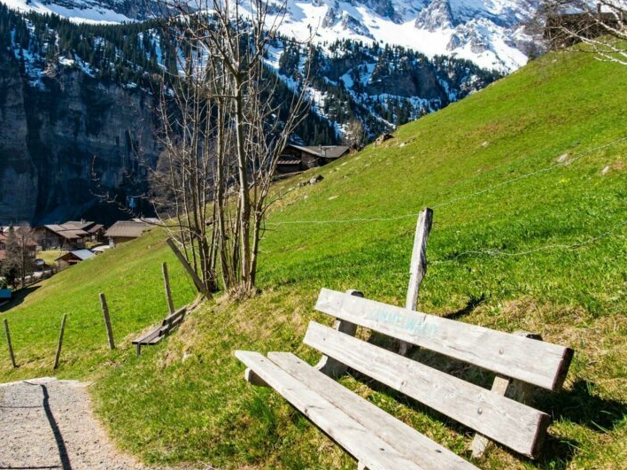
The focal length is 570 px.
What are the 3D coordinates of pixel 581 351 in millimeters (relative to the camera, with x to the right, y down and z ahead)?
(2413, 1061, 5460)

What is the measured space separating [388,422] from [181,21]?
32.1 feet

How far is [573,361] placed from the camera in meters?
5.28

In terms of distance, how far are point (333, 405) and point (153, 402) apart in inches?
174

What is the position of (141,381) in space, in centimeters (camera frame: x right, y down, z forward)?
(-322, 273, 1041)

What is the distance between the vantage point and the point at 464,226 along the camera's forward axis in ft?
48.7

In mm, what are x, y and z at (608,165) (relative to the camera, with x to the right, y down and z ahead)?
(8340, -1994, 17186)

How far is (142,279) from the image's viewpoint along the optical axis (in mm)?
33798

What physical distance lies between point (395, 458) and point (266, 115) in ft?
32.5

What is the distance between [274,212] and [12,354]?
63.3ft

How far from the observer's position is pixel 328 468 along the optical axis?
17.4ft

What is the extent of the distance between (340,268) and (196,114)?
5.65 meters

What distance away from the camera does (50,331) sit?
26.1m

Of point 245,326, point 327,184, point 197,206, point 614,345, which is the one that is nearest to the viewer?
point 614,345

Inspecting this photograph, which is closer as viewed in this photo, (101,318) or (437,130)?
(101,318)

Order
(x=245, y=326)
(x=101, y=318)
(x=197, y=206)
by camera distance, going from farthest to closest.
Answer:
(x=101, y=318), (x=197, y=206), (x=245, y=326)

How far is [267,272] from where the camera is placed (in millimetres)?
16680

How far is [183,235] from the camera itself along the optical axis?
49.5ft

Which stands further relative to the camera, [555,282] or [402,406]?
[555,282]

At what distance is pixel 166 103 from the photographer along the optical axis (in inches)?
560

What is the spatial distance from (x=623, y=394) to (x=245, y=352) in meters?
4.36

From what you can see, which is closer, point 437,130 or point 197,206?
point 197,206

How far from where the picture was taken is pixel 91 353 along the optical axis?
18.7 meters
